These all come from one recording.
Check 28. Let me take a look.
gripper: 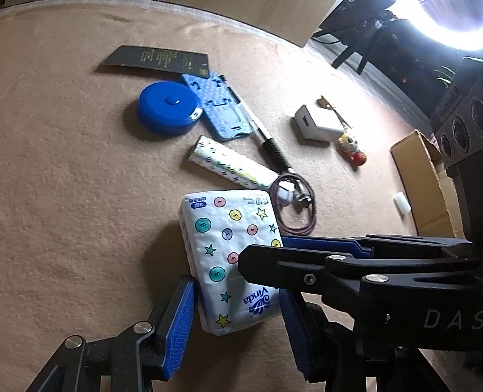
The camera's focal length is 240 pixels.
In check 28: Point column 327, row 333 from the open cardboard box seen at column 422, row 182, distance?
347 mm.
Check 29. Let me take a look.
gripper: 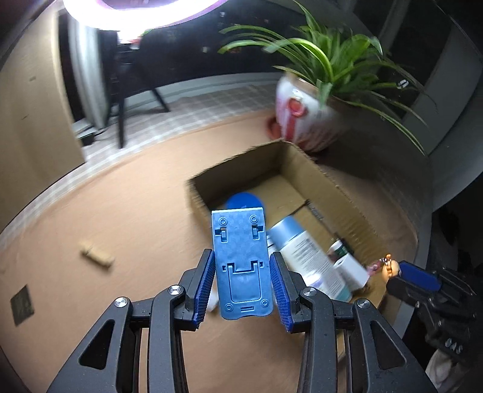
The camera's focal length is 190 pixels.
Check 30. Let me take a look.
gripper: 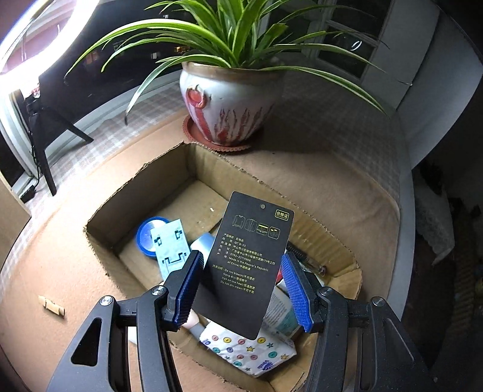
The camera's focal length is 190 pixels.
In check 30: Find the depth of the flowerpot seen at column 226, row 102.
204 mm.
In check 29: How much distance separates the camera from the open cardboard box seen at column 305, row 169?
264 mm.
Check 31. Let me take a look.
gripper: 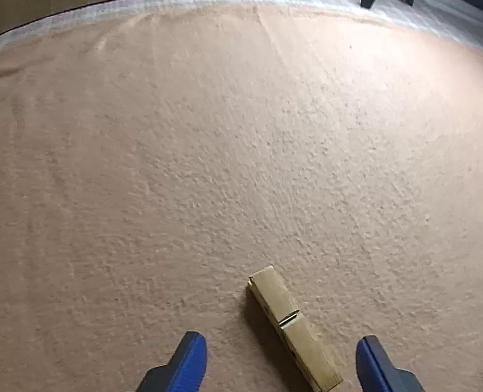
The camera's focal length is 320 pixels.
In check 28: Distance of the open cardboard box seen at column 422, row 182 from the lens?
297 mm.
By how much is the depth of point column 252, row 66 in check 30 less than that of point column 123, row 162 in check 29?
69 mm.
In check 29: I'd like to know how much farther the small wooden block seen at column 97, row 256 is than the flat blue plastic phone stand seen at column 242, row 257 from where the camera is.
58 mm.
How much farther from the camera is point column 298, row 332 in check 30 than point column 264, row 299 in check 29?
58 mm.
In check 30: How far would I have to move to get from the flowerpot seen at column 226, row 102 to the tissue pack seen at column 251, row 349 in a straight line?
265 mm.
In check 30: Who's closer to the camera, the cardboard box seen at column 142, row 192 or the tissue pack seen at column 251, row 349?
The tissue pack.
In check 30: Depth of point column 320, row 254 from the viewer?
199 mm.
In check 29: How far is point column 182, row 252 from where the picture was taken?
218 mm.
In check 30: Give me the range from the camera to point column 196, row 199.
241 mm.
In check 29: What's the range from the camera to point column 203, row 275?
94 mm.
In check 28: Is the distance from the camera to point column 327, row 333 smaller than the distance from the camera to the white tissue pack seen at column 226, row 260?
Yes.
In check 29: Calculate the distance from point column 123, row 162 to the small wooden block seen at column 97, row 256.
167 mm.
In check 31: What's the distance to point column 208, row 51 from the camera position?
229 mm.
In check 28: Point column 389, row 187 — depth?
298 mm.
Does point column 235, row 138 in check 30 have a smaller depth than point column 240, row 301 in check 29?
No.
